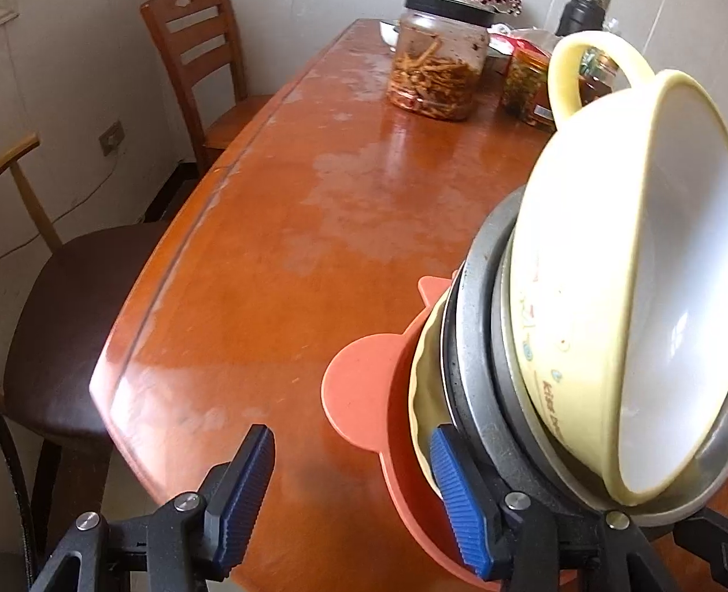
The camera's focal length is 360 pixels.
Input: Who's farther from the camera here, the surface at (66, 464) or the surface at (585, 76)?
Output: the surface at (66, 464)
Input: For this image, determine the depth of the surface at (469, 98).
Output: 34.1 centimetres
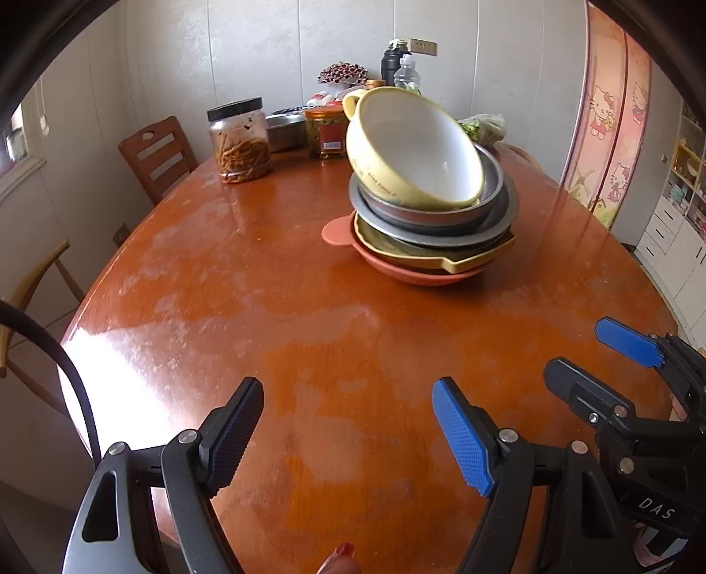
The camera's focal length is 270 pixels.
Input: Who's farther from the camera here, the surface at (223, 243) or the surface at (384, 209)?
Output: the surface at (223, 243)
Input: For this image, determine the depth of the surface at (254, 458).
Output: 13.1 centimetres
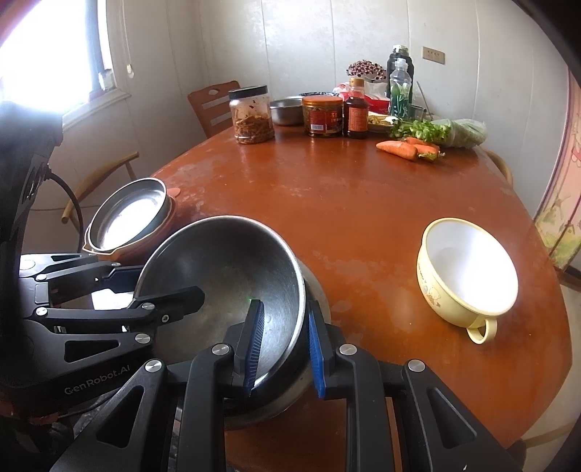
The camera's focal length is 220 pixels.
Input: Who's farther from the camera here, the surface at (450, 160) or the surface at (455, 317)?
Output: the surface at (450, 160)
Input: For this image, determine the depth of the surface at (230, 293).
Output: 16.0 centimetres
